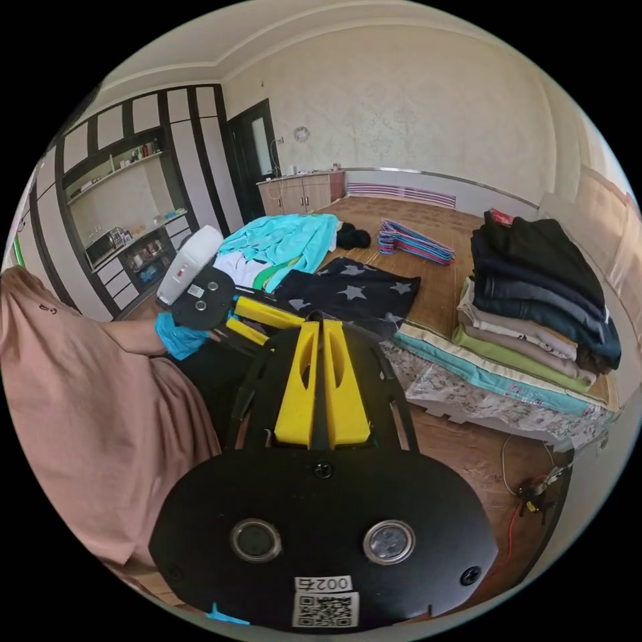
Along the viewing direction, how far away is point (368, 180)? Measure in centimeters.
From the viewpoint of this photo, point (368, 180) is 200.6 cm away.
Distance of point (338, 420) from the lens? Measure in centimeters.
Point (338, 420) is at a depth of 6.4 cm.
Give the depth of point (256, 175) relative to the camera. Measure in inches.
The range from the camera to point (256, 175) is 105.4 in.
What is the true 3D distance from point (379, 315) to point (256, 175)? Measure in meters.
The distance separating point (379, 315) and point (256, 175) is roughly 3.741 m.
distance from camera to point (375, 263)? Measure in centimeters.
Relative to the camera, point (375, 263) sits at a depth of 79.9 cm.
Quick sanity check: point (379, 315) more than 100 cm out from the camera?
No
